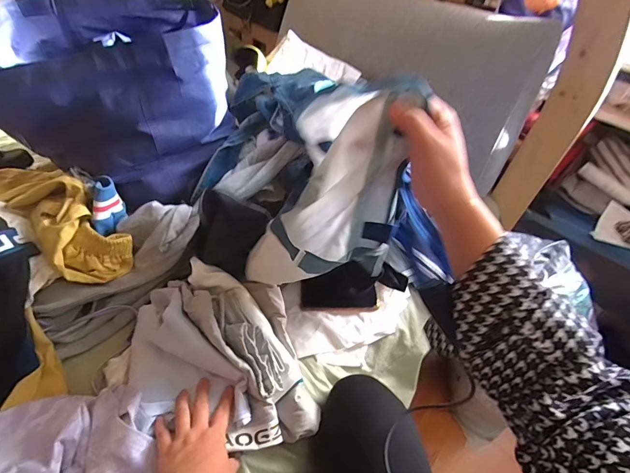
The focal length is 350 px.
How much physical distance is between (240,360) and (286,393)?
0.09 metres

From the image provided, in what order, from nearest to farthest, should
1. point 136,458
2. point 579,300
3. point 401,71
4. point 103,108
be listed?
point 136,458 → point 103,108 → point 579,300 → point 401,71

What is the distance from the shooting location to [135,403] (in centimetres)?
47.2

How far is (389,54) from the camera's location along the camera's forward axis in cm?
89.6

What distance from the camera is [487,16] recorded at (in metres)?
0.81

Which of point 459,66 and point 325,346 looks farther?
point 459,66

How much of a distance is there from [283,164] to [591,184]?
944 millimetres

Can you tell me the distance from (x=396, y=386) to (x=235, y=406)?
35.0cm

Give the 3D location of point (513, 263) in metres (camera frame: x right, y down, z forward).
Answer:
(0.179, 0.024, 0.321)

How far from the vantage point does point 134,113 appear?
595mm

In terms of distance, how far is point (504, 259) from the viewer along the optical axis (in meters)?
0.32

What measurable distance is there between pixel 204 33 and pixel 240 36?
889mm

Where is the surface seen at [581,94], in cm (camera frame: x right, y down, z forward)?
(56.4, -30.0, 75.2)

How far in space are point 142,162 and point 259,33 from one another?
0.89 m

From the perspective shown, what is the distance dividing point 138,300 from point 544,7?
40.55 inches

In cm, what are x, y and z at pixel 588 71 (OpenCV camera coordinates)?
(55.0, -33.1, 71.4)

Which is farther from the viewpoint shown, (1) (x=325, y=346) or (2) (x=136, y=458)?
(1) (x=325, y=346)

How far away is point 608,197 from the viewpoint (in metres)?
1.02

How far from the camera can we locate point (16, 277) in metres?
0.53

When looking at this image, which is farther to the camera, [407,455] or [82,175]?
[82,175]

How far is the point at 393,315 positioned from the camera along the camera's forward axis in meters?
0.70

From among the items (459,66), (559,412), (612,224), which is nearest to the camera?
(559,412)

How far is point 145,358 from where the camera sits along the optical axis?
528 mm
